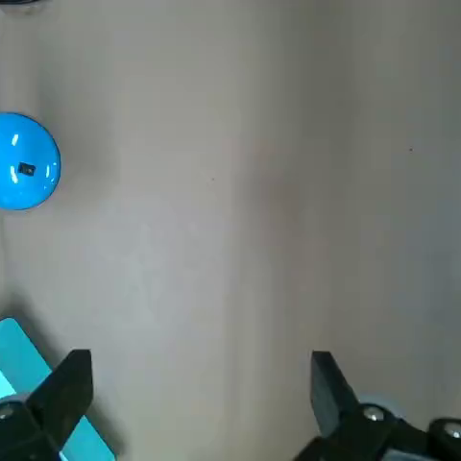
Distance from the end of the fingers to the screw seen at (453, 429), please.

The separation between the fingertips and the screw seen at (453, 429) measures 9.3 centimeters.

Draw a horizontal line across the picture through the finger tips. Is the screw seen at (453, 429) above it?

No.

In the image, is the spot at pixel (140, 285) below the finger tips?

No.

